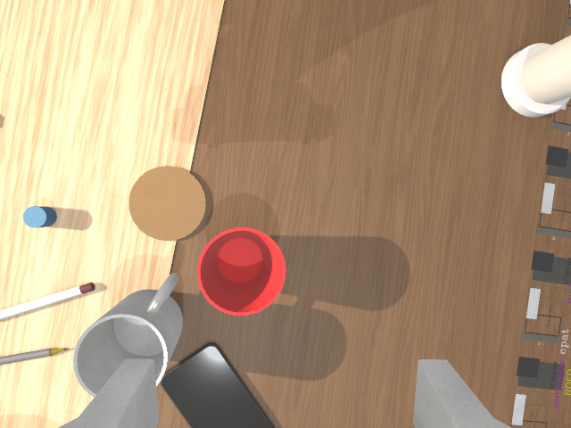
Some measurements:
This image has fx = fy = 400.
The depth of the phone at <212, 392> is 46.4 centimeters.
From the lens, the coaster at <167, 203> is about 45.8 centimeters away.
A straight line from the mug at <129, 336> to the phone at <212, 392> would be 11.5 centimeters long.
Measured from the camera, the surface at <304, 99> is 48.5 centimeters away.
In this image, the depth of the pen at <46, 300> is roughly 43.6 centimeters.
The range from the camera to the mug at <129, 336> is 45.4 centimeters.
Looking through the camera, the cap at <39, 217> is about 42.0 centimeters away.
Looking through the camera, the cup at <241, 271> is about 47.1 centimeters away.
